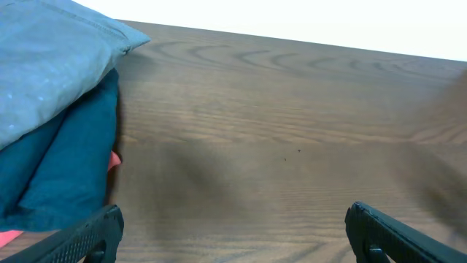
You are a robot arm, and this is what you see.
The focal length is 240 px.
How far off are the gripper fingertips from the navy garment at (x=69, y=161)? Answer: The fingertips are 27.2 cm from the navy garment at (x=69, y=161).
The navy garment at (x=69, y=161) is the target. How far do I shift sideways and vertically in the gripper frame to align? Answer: In the gripper's own frame, pointing the fingers straight at the navy garment at (x=69, y=161) calls for a shift of 19.9 cm left and 8.3 cm down.
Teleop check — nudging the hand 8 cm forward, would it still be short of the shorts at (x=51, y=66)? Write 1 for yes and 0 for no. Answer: 1
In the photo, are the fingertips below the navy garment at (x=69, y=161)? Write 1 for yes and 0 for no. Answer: 1.
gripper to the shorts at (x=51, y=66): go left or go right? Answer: Left.
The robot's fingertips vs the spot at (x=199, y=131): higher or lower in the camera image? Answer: In the camera image, the robot's fingertips appear lower than the spot at (x=199, y=131).
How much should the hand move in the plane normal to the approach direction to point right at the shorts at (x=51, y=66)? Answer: The alignment correction needed for the shorts at (x=51, y=66) in the end effector's frame is 21.4 cm left and 2.0 cm up.
